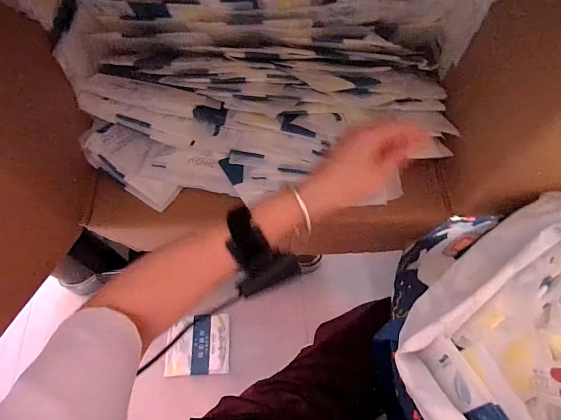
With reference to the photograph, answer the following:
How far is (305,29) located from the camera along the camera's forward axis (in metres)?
0.489

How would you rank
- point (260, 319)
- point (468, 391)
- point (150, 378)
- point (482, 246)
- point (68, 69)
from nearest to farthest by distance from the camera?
point (468, 391)
point (482, 246)
point (68, 69)
point (150, 378)
point (260, 319)

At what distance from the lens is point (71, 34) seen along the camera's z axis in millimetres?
457

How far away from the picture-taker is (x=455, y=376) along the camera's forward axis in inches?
13.93

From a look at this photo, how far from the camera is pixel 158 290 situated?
0.347 meters

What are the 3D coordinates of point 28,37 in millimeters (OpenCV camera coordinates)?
(-283, -194, 393)

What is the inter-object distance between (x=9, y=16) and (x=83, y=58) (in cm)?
10.6

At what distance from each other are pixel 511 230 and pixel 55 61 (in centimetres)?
58.3

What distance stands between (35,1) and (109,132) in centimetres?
17.2

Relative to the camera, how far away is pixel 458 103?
1.551 ft

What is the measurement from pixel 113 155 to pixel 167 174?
0.266 feet

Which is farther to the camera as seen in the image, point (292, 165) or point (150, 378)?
point (150, 378)

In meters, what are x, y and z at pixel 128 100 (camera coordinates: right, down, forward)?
(-0.213, -0.154, 0.493)

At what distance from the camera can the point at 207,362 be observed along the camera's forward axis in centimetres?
95.5

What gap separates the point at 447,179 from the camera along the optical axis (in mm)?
506

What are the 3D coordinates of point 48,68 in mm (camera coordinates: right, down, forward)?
(-280, -171, 423)

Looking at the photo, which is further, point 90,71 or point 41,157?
point 90,71

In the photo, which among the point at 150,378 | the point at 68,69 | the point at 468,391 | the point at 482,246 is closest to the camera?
the point at 468,391

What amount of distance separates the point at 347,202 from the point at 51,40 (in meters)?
0.410

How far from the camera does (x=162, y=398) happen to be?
35.30 inches

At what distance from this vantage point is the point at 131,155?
20.02 inches

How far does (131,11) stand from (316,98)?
27.8 centimetres

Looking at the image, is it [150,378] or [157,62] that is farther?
[150,378]
